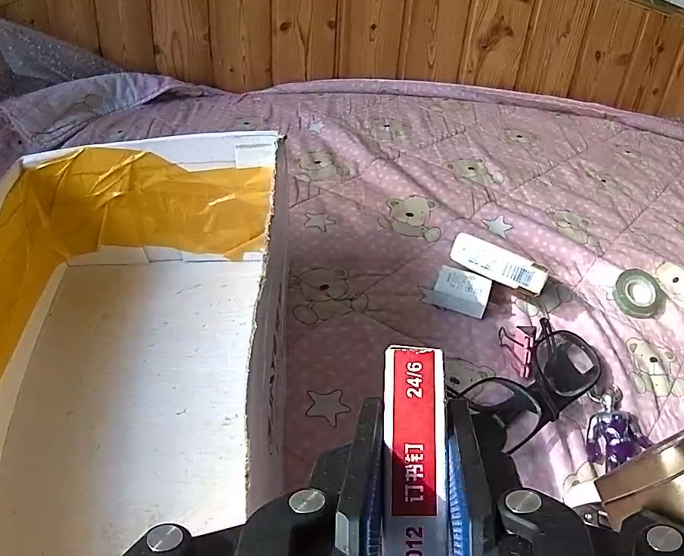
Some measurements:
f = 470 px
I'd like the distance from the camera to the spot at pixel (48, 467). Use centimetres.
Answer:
Approx. 25.5 centimeters.
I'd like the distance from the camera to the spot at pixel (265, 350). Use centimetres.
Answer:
Approx. 21.0 centimeters.
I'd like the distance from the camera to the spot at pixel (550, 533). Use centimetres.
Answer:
Approx. 6.3 centimeters.
